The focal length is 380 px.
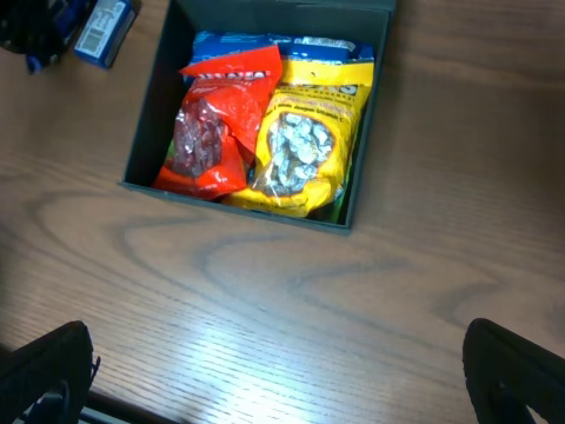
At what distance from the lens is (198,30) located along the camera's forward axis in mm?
380

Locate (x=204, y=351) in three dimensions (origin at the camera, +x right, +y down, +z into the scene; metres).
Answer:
(-0.077, 0.138, 0.375)

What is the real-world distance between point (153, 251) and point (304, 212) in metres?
0.179

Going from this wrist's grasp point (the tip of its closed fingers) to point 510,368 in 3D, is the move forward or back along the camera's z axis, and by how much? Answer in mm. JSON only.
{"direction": "back", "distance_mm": 17}

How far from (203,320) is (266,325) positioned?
0.065 m

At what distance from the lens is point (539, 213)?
13.59 inches

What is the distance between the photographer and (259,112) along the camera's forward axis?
1.101 feet

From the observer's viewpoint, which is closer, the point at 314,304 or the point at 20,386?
the point at 20,386

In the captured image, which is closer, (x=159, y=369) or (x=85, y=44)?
(x=159, y=369)

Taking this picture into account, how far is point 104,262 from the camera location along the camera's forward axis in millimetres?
402

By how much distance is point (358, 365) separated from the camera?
0.352 meters

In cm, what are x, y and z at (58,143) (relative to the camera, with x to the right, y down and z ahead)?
(-25.7, -7.9, 42.8)

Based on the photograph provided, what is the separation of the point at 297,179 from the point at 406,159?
0.117 meters

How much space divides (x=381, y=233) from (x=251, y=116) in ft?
0.534

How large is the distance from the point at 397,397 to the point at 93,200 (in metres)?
0.364

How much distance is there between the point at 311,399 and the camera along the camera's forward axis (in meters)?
0.355

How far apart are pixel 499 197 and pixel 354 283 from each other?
15.3cm

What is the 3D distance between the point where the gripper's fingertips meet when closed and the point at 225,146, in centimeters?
26.6

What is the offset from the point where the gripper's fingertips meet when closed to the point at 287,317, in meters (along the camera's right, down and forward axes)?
(0.008, 0.067, 0.272)

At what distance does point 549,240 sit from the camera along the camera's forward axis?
341 mm

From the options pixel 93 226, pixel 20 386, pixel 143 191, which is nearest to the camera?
pixel 20 386

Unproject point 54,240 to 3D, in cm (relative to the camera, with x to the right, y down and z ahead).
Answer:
(-25.2, 3.2, 41.3)

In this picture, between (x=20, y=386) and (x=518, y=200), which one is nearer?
(x=20, y=386)

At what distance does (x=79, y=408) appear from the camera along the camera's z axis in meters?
0.091

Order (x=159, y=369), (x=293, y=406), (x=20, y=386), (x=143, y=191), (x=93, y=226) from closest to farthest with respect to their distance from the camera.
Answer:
(x=20, y=386), (x=143, y=191), (x=293, y=406), (x=159, y=369), (x=93, y=226)

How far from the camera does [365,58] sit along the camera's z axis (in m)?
0.350

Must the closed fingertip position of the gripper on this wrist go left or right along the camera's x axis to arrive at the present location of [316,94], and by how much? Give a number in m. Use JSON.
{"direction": "right", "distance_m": 0.032}
